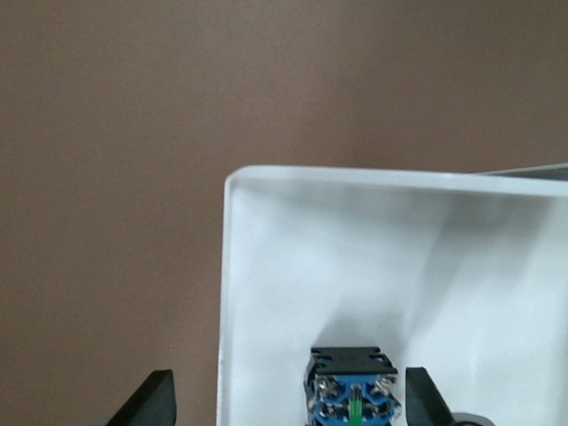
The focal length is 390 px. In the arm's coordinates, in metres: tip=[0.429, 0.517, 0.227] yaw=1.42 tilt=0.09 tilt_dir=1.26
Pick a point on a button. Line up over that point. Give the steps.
Button: at (352, 418)
Going straight down, the gripper lands at: (289, 362)
Gap right in the image ≈ 0.023 m
Gap up in the image ≈ -0.014 m
Image right, in the arm's axes = (cos(yaw), sin(yaw)) = (cos(1.42), sin(1.42)) = (0.150, 0.989)
Image up, in the arm's axes = (-sin(yaw), cos(yaw)) = (-0.989, 0.150)
Move = gap right * image right + gap up * image up = 0.023 * (0.150, 0.989) + (-0.014) * (-0.989, 0.150) = (0.017, 0.021) m
Goal = tip + move = (0.429, 0.517) + (0.017, 0.021) = (0.446, 0.538) m
Distance to move = sqrt(0.017^2 + 0.021^2) = 0.027 m
Lined up to begin with (within 0.02 m)? 0.027 >= 0.02, so no
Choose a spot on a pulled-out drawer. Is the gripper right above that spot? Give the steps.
Pulled-out drawer: at (293, 251)
Going straight down, the gripper lands at: (289, 362)
Gap right in the image ≈ 0.002 m
Gap up in the image ≈ 0.051 m
Image right, in the arm's axes = (cos(yaw), sin(yaw)) = (cos(1.42), sin(1.42)) = (0.150, 0.989)
Image up, in the arm's axes = (-sin(yaw), cos(yaw)) = (-0.989, 0.150)
Move = gap right * image right + gap up * image up = 0.002 * (0.150, 0.989) + 0.051 * (-0.989, 0.150) = (-0.050, 0.010) m
Goal = tip + move = (0.429, 0.517) + (-0.050, 0.010) = (0.379, 0.527) m
Distance to move = sqrt((-0.050)^2 + 0.010^2) = 0.051 m
Lined up (within 0.02 m)? 0.051 >= 0.02, so no
